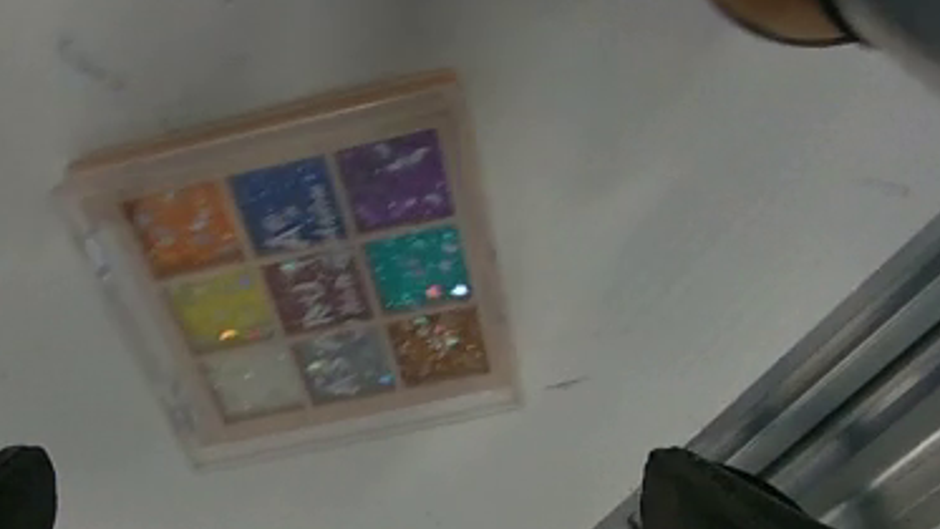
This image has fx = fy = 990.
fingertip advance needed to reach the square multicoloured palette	5.1 cm.
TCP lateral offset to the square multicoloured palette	1.1 cm to the left.
